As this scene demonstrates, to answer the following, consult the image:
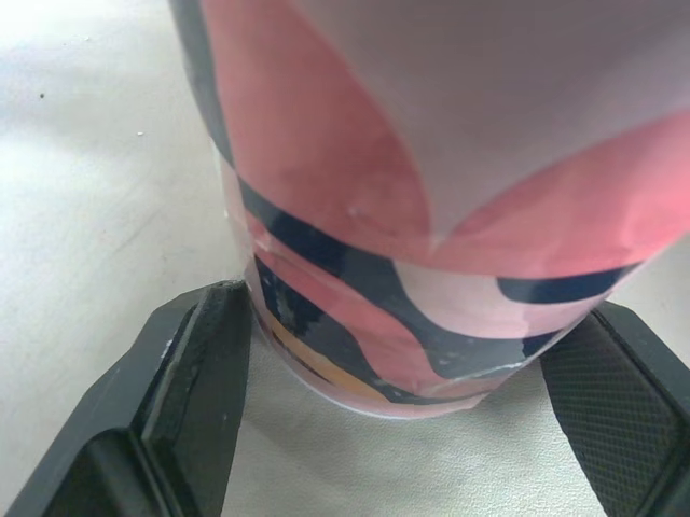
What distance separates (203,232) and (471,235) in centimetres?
7.7

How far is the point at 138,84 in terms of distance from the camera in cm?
12.7

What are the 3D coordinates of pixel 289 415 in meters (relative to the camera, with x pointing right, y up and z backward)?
(-0.012, -0.033, -0.089)

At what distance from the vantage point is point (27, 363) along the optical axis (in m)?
0.095

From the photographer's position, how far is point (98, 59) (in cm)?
13.2

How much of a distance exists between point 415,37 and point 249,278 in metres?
0.055

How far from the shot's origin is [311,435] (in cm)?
8.8

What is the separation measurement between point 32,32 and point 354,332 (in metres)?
0.152

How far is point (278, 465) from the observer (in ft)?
0.284

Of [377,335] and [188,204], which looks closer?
[377,335]

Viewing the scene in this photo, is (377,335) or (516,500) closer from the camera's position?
(377,335)

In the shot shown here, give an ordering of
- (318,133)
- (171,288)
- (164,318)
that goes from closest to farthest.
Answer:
(318,133) → (164,318) → (171,288)

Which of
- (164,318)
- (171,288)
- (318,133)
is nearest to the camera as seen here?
(318,133)

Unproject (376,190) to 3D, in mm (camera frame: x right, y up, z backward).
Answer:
(4, 8, -49)

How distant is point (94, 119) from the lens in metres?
0.123

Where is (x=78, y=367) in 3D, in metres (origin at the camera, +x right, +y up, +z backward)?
(-0.060, -0.024, -0.094)

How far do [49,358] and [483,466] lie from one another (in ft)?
0.320

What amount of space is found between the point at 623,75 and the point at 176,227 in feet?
0.321

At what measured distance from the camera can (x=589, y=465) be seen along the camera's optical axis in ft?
0.255

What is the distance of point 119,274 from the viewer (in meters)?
0.104

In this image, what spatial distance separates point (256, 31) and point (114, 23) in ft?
0.419

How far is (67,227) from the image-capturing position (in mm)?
109

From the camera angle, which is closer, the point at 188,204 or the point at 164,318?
the point at 164,318
